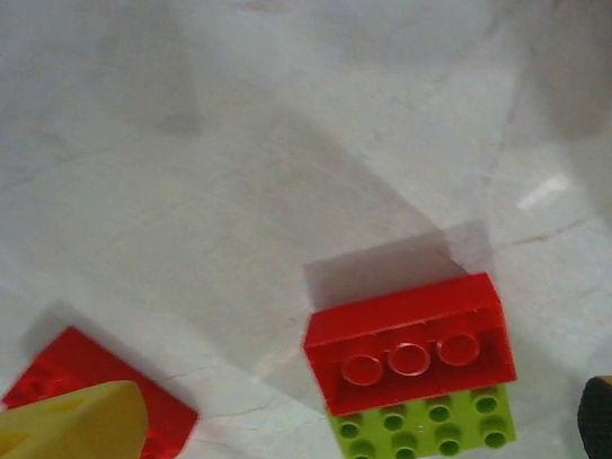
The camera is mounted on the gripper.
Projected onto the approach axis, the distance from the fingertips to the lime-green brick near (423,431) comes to 1.7 inches.
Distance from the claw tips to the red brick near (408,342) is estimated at 2.0 inches.
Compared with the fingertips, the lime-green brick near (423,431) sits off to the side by 0.9 inches to the right.
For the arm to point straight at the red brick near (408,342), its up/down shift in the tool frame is 0.8 inches down.
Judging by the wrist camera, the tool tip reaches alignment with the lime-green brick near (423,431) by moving down.
